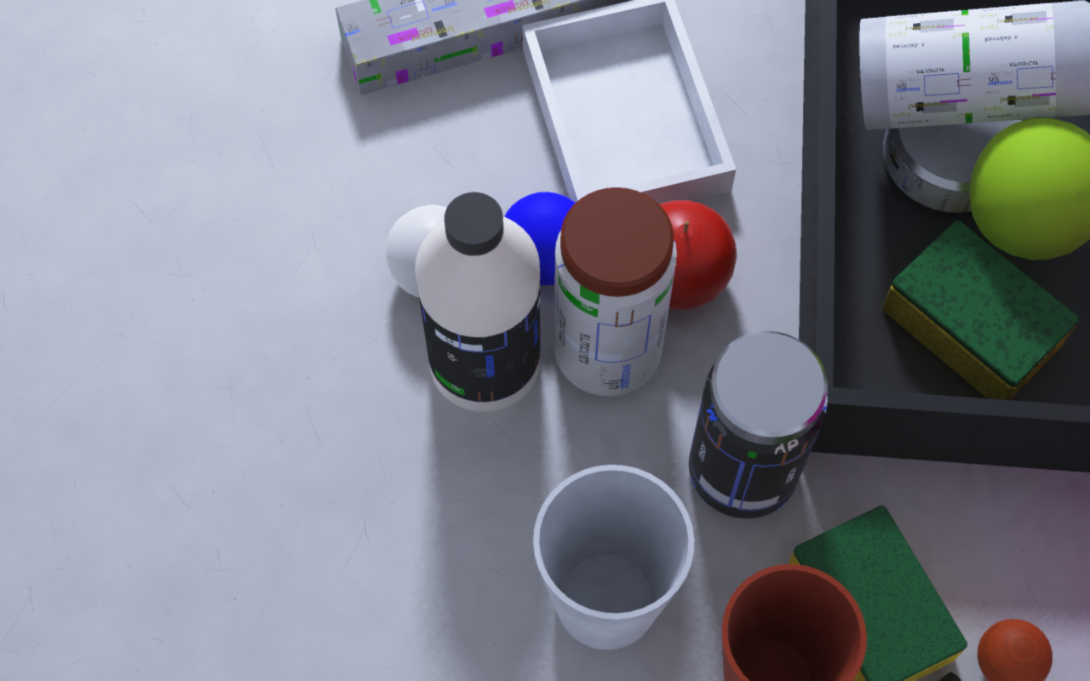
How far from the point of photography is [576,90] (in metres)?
1.09

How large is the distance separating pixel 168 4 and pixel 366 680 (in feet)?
1.57

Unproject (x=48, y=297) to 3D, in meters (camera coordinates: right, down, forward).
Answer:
(-0.304, -0.026, 1.036)

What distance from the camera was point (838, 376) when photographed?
101.1 centimetres

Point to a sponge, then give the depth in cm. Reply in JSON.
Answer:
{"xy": [978, 312], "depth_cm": 98.6}

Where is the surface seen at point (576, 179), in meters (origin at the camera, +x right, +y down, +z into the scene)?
(0.020, -0.099, 1.039)

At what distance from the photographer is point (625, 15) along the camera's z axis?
1096mm

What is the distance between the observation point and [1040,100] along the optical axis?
0.97 metres

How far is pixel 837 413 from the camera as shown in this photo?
93.8 cm

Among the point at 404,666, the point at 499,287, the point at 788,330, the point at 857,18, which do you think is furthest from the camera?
the point at 857,18

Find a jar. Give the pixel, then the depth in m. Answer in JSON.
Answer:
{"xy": [757, 424], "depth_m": 0.861}

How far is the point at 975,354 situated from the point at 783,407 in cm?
17.2

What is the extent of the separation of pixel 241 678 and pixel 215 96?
383 mm

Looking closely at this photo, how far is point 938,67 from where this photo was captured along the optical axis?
3.188ft

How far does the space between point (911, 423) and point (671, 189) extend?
213 mm

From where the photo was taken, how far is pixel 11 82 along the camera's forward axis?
1.10 meters

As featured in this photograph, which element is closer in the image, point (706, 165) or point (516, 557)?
point (516, 557)

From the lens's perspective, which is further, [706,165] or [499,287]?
[706,165]

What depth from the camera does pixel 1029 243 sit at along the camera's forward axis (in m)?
0.97
